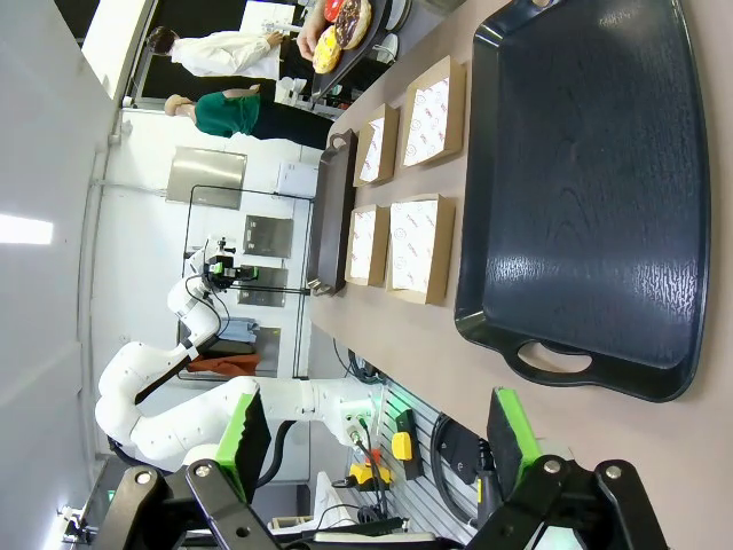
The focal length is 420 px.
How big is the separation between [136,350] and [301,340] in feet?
10.698

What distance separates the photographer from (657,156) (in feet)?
0.814

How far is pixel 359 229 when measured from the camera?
79.7 centimetres

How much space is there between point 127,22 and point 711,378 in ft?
15.068

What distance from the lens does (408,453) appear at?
0.825 m

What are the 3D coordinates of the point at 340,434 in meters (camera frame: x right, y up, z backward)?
(-0.082, -0.392, -1.034)

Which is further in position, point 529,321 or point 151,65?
point 151,65

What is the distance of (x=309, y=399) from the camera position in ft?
3.314

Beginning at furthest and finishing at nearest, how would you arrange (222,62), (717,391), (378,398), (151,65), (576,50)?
(151,65)
(222,62)
(378,398)
(576,50)
(717,391)

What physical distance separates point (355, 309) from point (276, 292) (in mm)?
3399

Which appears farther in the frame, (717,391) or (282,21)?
(282,21)

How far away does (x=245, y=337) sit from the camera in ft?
12.992

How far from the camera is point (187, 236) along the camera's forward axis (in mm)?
3705

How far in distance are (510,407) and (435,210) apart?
0.429 m

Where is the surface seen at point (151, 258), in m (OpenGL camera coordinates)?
(-2.101, 0.246, -3.585)

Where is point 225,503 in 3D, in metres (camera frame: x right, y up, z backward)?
(-0.032, -0.047, -0.077)

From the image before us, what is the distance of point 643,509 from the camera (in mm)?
69

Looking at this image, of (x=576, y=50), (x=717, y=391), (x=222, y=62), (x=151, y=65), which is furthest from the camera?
(x=151, y=65)

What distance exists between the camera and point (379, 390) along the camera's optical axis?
1.003 meters

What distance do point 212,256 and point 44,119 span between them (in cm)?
212.4

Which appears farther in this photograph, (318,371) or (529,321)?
(318,371)

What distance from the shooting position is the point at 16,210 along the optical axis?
1819 mm

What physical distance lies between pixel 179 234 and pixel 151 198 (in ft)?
1.467
